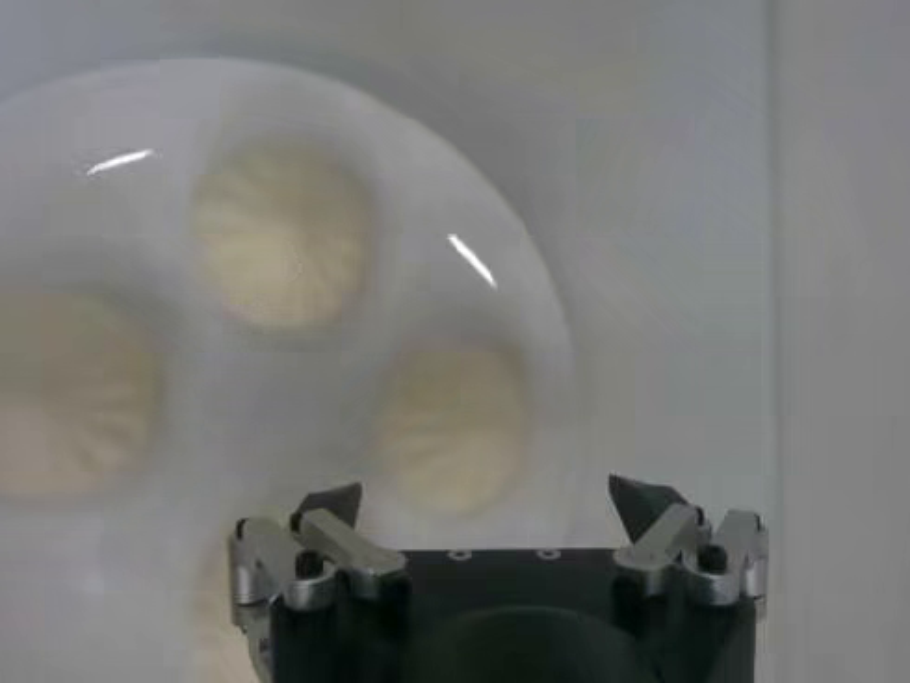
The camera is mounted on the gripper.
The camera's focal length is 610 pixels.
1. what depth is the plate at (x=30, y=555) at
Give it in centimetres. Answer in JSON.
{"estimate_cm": 24}
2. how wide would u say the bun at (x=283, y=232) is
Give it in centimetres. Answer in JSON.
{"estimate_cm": 8}
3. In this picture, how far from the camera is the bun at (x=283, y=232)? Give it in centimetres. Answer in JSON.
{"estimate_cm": 28}
